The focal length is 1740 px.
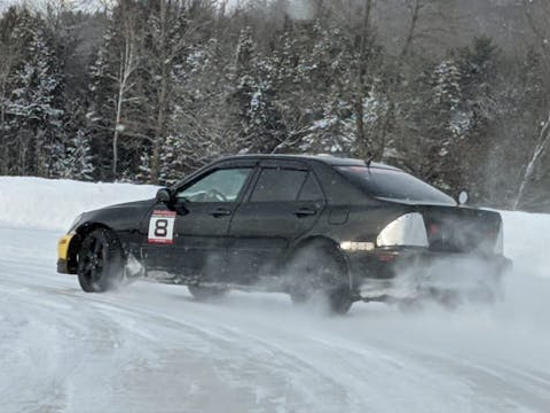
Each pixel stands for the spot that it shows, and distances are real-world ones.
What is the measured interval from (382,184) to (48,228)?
23.6 metres

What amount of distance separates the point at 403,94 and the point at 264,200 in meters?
55.3

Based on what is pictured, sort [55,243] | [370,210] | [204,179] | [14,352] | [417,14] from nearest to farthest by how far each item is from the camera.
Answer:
[14,352] < [370,210] < [204,179] < [55,243] < [417,14]

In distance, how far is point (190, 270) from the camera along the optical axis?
1683cm

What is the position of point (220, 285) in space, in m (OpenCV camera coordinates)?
(-0.51, 0.74, 16.32)

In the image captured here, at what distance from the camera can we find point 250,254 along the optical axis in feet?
52.0

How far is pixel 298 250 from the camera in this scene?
15234 millimetres

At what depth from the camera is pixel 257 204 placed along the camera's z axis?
16.1m

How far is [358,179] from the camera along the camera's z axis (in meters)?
15.3

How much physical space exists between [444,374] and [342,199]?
183 inches

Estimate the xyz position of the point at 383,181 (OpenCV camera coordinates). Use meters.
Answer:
(0.97, -0.22, 15.62)

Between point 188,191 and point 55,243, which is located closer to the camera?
point 188,191

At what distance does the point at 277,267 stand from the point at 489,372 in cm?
473

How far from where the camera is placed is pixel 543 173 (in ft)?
254

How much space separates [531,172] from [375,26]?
36.9ft

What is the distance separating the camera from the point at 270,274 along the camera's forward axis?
15526 mm

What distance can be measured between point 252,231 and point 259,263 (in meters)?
0.37

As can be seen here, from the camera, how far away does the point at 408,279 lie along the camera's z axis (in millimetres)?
14213

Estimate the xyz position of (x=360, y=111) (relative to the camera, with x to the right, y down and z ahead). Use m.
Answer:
(3.40, -3.77, 69.46)

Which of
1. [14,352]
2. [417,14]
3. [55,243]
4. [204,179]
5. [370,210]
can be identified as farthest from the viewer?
[417,14]

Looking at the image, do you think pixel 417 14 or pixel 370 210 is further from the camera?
pixel 417 14

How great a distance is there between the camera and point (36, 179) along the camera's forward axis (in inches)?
1762

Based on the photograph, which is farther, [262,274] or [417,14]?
[417,14]
